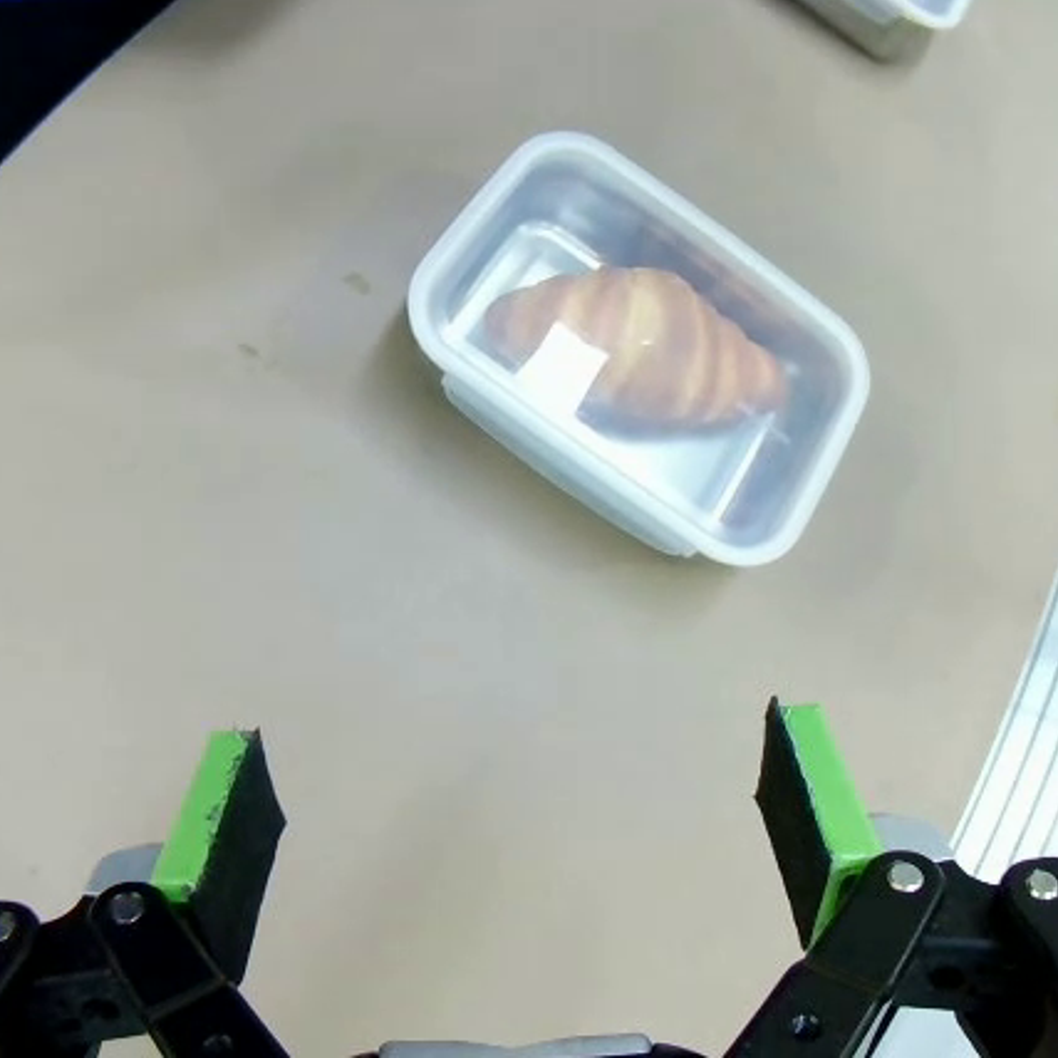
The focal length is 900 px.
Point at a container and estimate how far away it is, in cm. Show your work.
Location: (605, 328)
Edge pixels: (455, 224), (824, 488)
Size in the image = sqrt((824 - 455)^2 + (488 - 224)^2) = 454 px
Actual size: about 19.3 cm
Distance from the camera = focal length * actual size / size in the image = 900 * 19.3 / 454 = 38.3 cm
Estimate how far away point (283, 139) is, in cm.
41.9
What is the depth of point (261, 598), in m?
0.368
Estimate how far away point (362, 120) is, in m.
0.430
